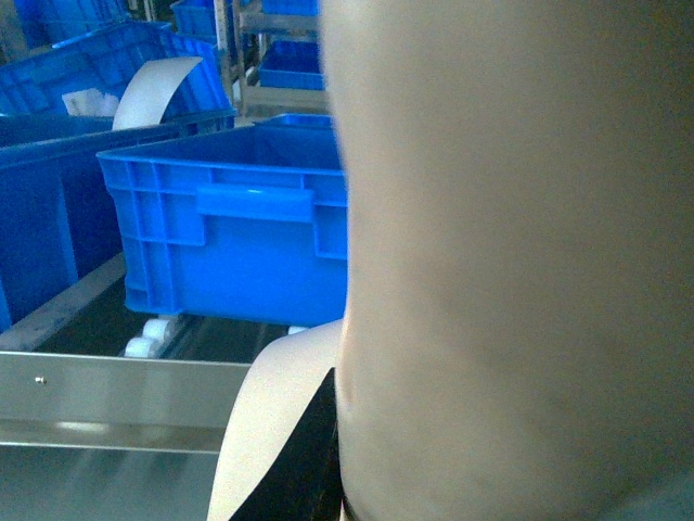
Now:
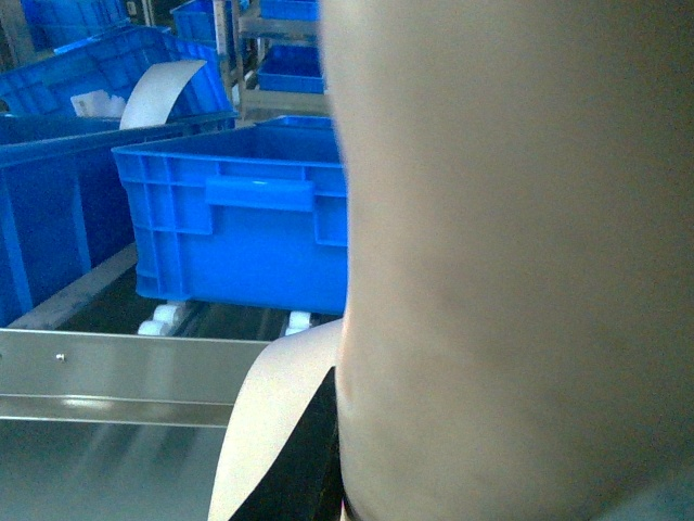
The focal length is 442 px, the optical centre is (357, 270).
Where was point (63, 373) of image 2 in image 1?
[45, 398]
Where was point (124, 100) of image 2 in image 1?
[117, 98]
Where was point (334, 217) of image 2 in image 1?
[335, 228]
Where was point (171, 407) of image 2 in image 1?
[161, 432]
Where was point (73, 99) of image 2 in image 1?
[64, 97]
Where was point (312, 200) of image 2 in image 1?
[312, 210]
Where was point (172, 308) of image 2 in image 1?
[163, 323]
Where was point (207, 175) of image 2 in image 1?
[199, 182]
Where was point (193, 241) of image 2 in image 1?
[185, 252]
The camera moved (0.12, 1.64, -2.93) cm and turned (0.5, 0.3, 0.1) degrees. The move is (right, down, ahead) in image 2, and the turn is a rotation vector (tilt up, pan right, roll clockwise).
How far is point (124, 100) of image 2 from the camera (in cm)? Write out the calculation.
In image 1: (117, 98)
Lens distortion: small
Corrected for the turn = (117, 98) rotated by (-0.5, -0.3, -0.1) degrees = (115, 102)
Disparity in x = 115 - 124 = -9 px, too small to triangulate
Depth by eye ≈ 76.5 cm
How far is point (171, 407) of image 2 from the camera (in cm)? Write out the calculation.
In image 1: (161, 432)
Lens distortion: small
Corrected for the turn = (161, 432) rotated by (-0.5, -0.3, -0.1) degrees = (158, 437)
Disparity in y = 437 - 407 = 30 px
Pixels from centre = 437 - 270 = 167 px
Depth = (focal length × move down - pixels from centre × move ahead) / disparity = (442 × 1.64 - 167 × (-2.93)) / 30 = (724.88 - (-489.31)) / 30 = 1214.19 / 30 = 40.5 cm
